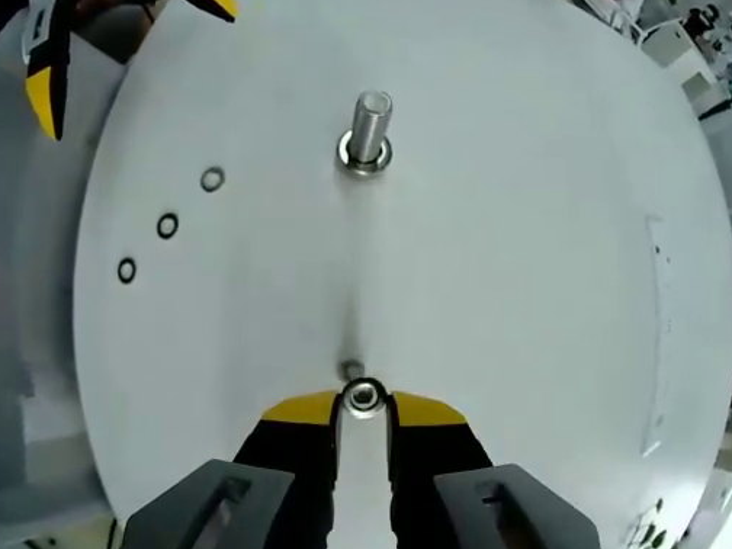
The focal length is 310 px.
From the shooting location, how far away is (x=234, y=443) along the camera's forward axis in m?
0.166

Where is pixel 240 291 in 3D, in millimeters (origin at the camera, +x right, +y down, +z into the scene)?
(-77, 11, 179)

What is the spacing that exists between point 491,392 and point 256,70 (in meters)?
0.305

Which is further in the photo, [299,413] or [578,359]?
[578,359]

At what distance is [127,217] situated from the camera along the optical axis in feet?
0.565

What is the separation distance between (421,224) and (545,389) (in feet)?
0.528

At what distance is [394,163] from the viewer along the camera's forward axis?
7.98 inches

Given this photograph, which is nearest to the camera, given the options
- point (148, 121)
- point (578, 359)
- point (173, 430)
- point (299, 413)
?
point (299, 413)

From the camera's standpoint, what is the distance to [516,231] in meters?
0.210

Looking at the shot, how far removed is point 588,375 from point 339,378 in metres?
0.214

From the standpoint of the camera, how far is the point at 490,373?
7.65 inches

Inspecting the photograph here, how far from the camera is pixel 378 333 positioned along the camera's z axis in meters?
0.187

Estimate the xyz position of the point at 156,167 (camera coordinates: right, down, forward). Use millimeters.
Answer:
(-155, -77, 179)

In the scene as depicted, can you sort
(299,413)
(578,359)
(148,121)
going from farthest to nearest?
(578,359)
(148,121)
(299,413)

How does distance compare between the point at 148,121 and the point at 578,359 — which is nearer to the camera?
the point at 148,121

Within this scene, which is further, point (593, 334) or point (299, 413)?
point (593, 334)

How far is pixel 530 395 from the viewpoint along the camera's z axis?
197mm

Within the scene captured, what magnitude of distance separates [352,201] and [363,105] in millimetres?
70

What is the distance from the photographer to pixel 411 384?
18.6 centimetres

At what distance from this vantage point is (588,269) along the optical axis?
21.8 centimetres

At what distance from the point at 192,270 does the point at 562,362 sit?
280 mm

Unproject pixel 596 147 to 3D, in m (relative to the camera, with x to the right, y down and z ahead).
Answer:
(0.249, -0.131, 0.241)

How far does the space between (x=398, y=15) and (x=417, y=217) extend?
22.2 cm
